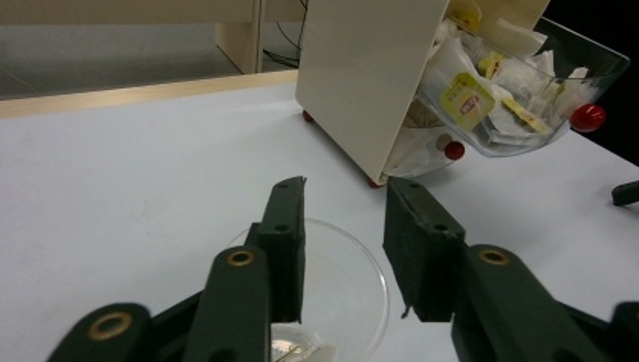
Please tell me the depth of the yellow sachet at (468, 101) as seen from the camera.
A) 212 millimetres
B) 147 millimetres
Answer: A
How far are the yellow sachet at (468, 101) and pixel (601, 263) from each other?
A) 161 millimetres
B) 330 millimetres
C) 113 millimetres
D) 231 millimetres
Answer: D
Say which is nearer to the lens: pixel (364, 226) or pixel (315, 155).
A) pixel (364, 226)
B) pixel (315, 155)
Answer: A
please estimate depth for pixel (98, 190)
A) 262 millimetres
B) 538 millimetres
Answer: A
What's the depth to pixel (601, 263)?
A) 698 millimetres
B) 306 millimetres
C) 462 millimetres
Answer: B
